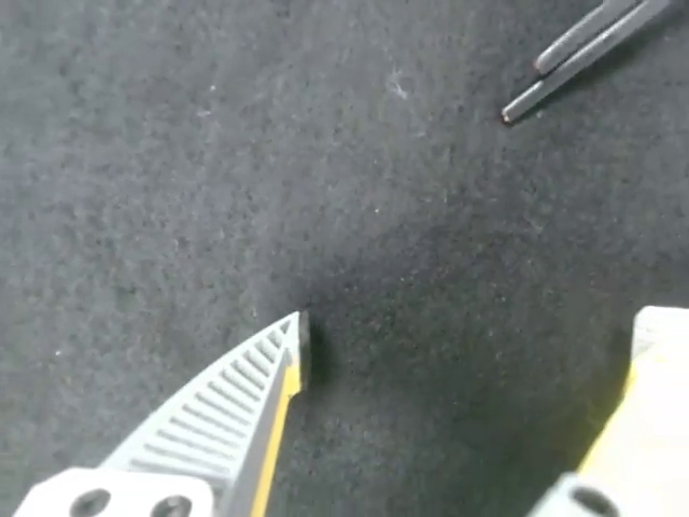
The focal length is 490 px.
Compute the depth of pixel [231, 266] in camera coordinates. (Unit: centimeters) 12.5 centimetres
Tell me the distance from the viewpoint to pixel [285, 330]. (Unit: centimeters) 11.5 centimetres
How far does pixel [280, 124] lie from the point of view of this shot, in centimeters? 12.2 centimetres
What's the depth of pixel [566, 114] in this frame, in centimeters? 13.2 centimetres
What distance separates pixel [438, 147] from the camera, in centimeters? 12.8 centimetres
